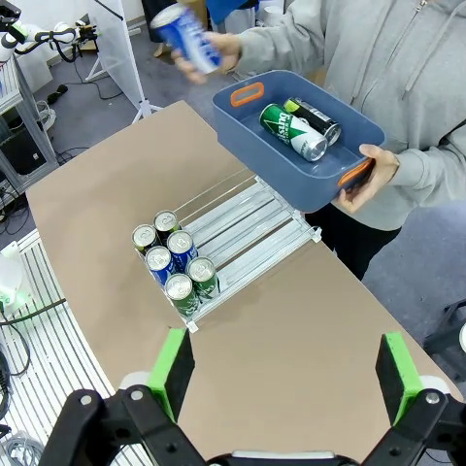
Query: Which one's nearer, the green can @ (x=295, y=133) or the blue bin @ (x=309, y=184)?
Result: the blue bin
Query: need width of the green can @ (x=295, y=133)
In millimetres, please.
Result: 49 millimetres
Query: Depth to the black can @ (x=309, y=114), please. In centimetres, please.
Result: 61.1 centimetres
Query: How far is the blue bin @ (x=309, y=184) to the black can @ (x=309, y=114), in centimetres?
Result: 17.9 centimetres
